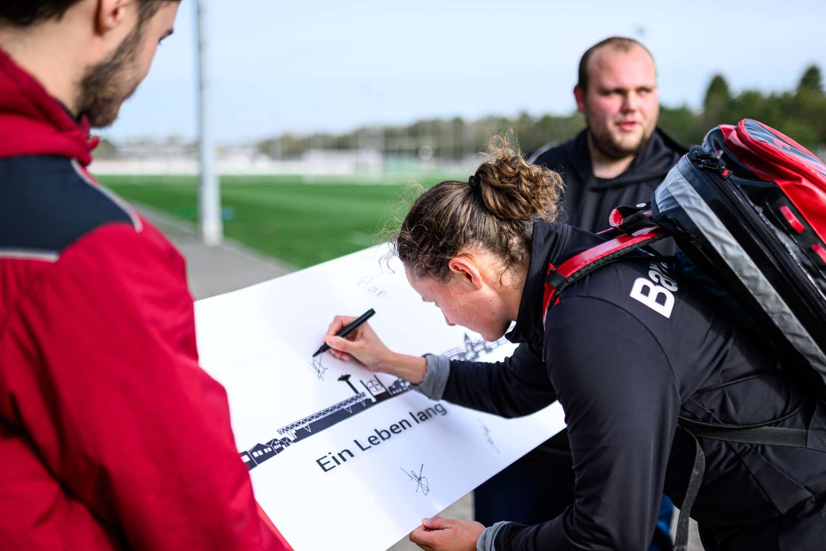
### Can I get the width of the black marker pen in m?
0.01 metres

